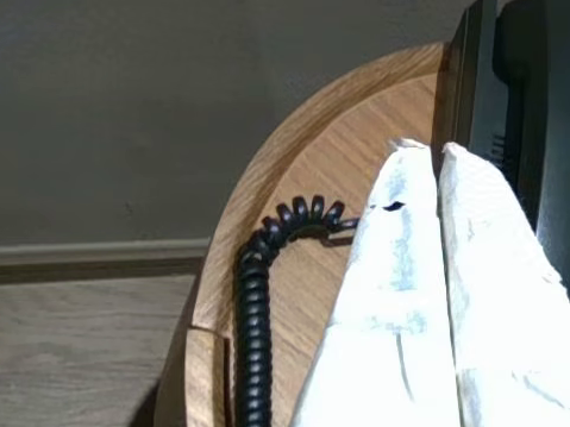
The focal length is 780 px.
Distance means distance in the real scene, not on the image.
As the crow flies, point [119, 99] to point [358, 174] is 10.5 inches.
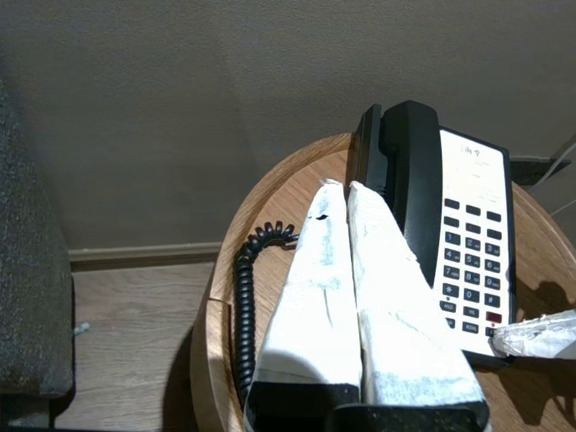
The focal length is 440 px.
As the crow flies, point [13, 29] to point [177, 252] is 20.9 inches.
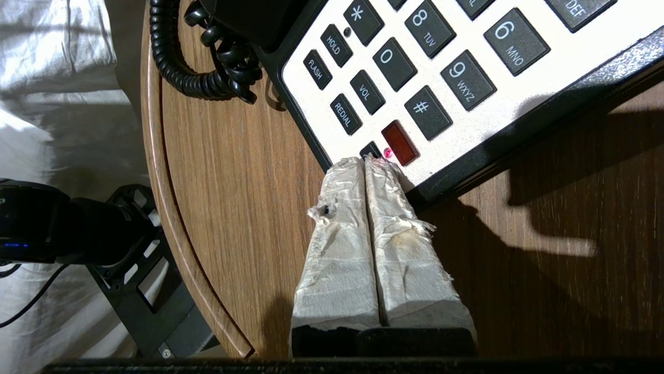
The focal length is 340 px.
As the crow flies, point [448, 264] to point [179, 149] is 8.4 inches.
